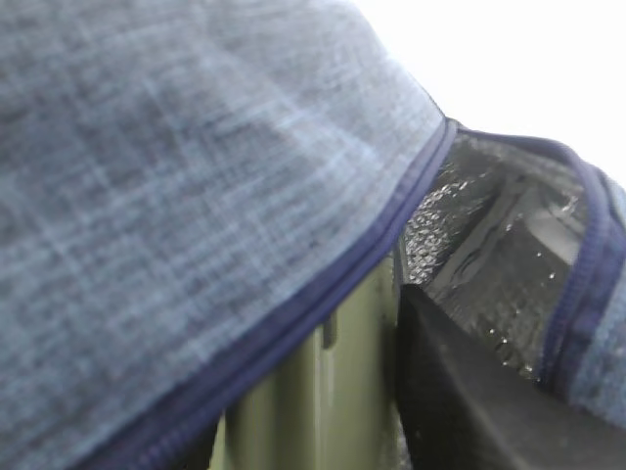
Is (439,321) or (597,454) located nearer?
(597,454)

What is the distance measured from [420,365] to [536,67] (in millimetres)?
210

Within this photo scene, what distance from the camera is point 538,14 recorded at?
0.256m

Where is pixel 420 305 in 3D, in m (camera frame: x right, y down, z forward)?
(0.023, 0.019, 0.103)

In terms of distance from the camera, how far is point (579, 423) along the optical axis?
65mm

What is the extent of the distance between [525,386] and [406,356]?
30 mm

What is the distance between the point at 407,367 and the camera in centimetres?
10.2

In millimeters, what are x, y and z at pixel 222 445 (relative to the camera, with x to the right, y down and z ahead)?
(-19, 46, 98)

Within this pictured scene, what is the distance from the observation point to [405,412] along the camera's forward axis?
105 mm

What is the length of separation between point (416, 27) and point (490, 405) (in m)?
0.309

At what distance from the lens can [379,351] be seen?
0.100 meters

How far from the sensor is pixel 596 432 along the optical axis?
0.063 m

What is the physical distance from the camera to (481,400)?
7.1 centimetres

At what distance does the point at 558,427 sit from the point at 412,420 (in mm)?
41

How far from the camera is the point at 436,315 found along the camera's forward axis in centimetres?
9.9

